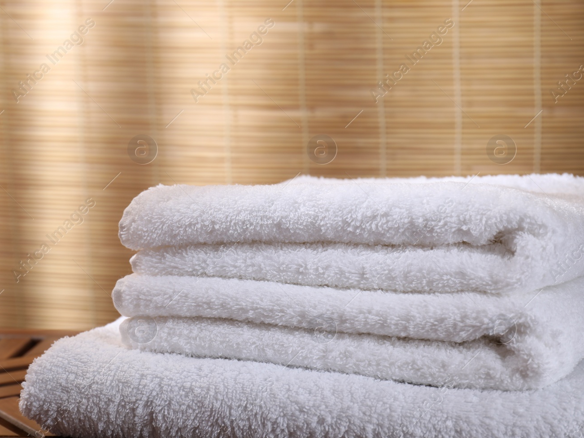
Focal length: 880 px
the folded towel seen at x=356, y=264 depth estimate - 50.6 centimetres.
